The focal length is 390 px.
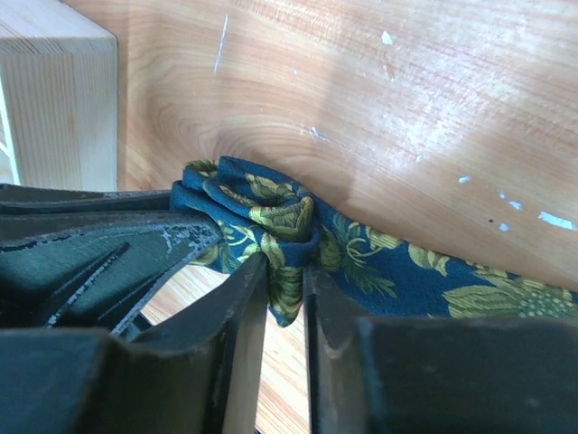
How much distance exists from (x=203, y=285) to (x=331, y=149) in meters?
0.126

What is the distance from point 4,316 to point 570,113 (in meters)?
0.182

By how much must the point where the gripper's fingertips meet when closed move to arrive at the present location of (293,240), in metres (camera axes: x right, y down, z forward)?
(0.003, -0.009, -0.016)

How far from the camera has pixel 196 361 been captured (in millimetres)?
65

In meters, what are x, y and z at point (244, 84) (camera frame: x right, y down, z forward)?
(-0.018, -0.053, 0.154)

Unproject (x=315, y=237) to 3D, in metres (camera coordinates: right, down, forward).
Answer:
(0.009, 0.007, 0.136)

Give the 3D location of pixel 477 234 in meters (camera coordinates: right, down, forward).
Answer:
(0.058, 0.005, 0.118)

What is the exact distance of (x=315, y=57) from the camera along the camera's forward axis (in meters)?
0.131

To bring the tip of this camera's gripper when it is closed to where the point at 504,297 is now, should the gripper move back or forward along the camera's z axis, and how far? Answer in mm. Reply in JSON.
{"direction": "back", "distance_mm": 39}

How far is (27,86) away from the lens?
17.6 centimetres

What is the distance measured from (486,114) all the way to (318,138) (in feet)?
0.188

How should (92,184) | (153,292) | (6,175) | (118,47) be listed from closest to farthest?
(153,292) < (118,47) < (92,184) < (6,175)

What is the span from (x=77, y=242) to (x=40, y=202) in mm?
22

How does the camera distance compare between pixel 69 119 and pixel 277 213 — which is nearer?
pixel 277 213

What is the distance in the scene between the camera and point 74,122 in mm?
203

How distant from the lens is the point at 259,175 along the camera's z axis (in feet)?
0.502

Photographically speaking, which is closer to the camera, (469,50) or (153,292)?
(469,50)

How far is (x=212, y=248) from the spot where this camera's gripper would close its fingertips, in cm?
3.3

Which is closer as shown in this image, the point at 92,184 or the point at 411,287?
the point at 411,287

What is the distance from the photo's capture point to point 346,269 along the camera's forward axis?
0.462 ft

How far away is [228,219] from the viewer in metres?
0.143

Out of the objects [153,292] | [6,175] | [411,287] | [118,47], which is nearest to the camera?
[411,287]

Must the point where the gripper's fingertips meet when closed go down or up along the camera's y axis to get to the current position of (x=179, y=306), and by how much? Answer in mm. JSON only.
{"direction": "down", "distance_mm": 42}

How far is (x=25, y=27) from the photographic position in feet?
0.568

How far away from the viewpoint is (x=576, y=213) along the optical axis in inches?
3.90

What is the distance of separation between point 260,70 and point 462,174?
83 mm

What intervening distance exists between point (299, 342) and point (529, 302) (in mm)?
110
